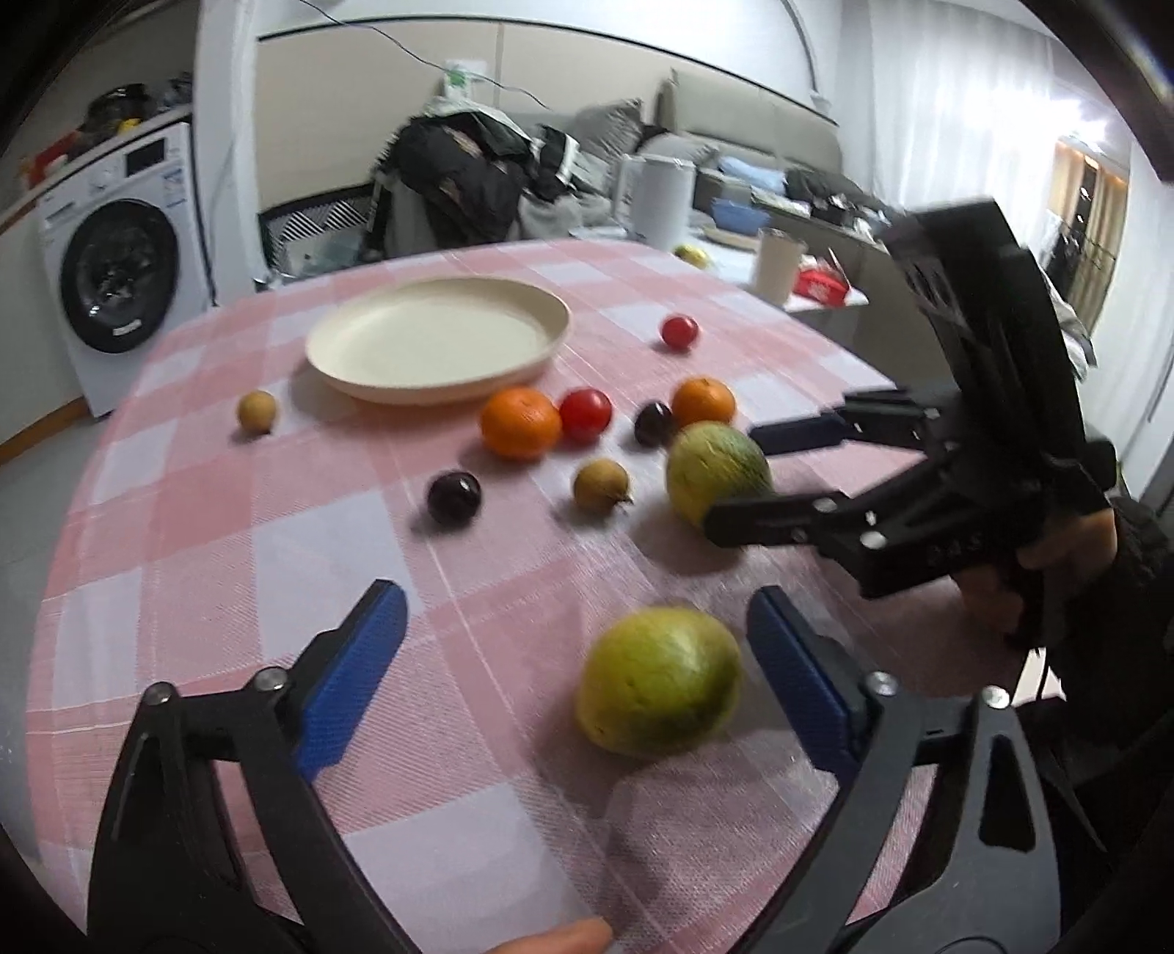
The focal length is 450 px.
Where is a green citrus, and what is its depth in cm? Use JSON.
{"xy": [715, 470], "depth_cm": 18.1}
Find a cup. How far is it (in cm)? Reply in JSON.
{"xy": [777, 265], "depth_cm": 67.7}
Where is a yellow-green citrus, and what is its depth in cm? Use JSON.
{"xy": [658, 680], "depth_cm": 10.7}
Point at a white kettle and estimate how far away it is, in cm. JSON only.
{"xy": [660, 195], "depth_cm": 85.6}
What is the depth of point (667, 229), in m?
0.91
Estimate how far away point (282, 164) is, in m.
1.21
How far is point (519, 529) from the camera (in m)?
0.20
